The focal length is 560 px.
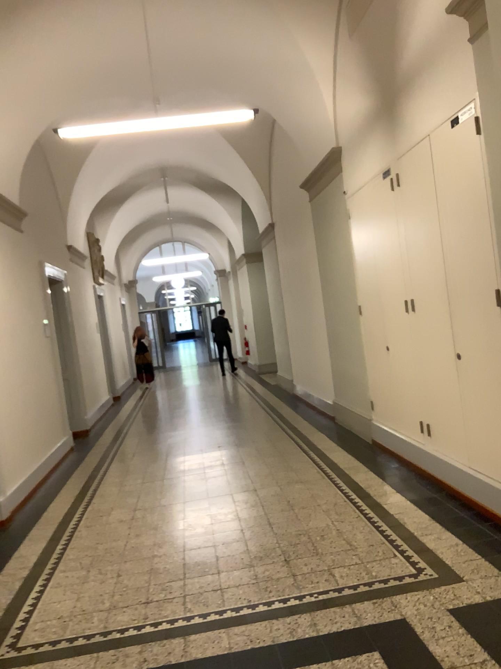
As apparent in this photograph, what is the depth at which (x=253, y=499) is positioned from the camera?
4438 mm

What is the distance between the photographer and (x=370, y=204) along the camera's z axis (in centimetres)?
500

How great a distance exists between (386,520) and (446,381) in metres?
1.03

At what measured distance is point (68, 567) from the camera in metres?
3.58

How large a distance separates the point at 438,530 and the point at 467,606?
846mm

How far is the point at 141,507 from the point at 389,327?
2.59 m

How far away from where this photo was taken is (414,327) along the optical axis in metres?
4.40

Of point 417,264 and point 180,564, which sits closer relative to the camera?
point 180,564

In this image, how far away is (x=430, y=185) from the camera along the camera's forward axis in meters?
3.80

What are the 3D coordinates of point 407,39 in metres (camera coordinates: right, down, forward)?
(1.07, -2.01, 3.87)

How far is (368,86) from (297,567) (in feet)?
12.1

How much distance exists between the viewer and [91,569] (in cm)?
349

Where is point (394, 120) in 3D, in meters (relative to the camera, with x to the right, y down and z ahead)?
(1.08, -1.61, 4.27)

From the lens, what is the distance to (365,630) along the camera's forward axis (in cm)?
249

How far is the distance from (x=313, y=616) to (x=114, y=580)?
1.28m

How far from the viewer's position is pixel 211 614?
9.20 feet

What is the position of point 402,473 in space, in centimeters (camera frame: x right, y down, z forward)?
(123, 115, 460)

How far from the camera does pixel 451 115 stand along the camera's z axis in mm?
3375

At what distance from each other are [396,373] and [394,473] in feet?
2.78
